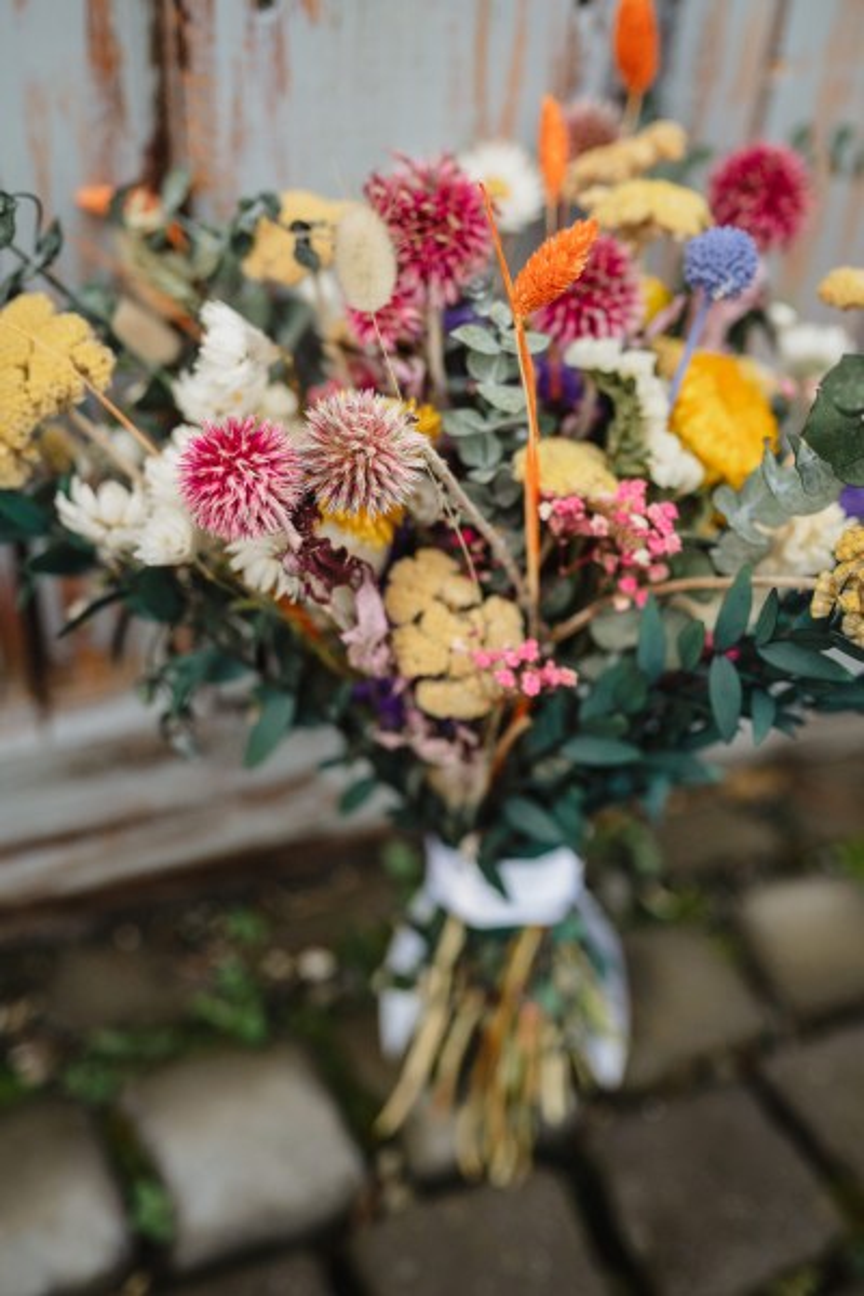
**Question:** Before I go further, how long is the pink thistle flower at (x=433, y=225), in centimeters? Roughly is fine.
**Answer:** 5 cm

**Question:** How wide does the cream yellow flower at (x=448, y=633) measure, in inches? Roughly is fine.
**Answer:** 2 in

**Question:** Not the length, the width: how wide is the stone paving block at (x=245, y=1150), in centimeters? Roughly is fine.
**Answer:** 12 cm

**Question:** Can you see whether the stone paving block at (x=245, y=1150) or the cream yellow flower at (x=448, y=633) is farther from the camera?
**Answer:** the stone paving block

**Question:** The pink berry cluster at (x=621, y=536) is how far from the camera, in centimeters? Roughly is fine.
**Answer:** 62 cm

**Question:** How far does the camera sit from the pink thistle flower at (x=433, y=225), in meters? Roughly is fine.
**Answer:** 0.62 m

